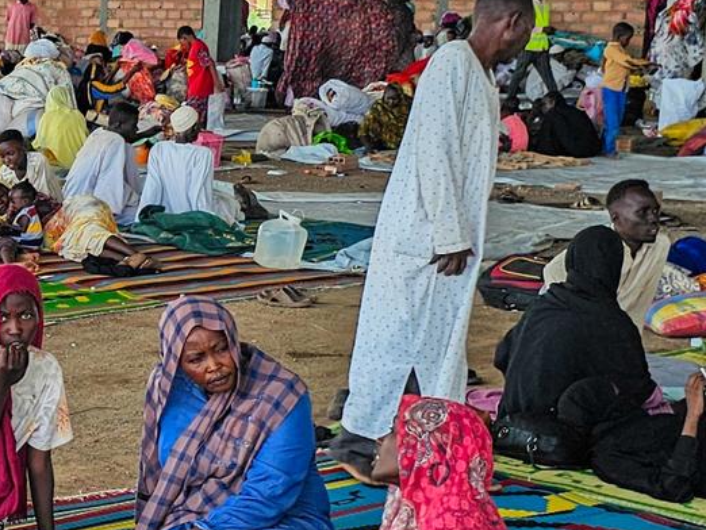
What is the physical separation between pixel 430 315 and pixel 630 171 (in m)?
8.15

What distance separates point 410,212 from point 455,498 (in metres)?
2.09

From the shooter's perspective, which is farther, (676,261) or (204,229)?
(204,229)

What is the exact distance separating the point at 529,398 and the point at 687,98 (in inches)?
397

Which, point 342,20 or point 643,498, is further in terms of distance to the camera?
point 342,20

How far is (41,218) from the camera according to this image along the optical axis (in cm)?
907

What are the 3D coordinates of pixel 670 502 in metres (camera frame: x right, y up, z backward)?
(0.94, -0.70, -4.73)

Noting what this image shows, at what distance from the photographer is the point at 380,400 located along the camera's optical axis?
16.5ft

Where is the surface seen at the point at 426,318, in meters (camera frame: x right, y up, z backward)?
(0.23, -0.16, -4.96)

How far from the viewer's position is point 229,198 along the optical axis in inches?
393

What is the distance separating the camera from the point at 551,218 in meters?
10.2

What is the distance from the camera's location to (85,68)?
55.5 ft

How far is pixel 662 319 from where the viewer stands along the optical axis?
23.5 ft

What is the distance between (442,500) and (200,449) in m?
0.93

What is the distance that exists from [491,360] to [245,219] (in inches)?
150

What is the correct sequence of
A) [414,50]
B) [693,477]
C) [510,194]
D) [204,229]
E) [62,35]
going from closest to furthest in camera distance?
[693,477] → [204,229] → [510,194] → [414,50] → [62,35]

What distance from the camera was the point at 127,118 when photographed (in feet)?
32.3

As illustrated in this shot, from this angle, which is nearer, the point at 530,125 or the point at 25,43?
the point at 530,125

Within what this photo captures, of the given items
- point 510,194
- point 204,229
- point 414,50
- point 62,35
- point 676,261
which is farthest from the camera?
point 62,35

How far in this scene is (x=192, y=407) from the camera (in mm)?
3714

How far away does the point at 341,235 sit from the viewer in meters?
9.65

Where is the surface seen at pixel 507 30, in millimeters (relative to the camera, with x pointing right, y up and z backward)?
(459, 694, -4803)

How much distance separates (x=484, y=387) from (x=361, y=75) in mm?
11014
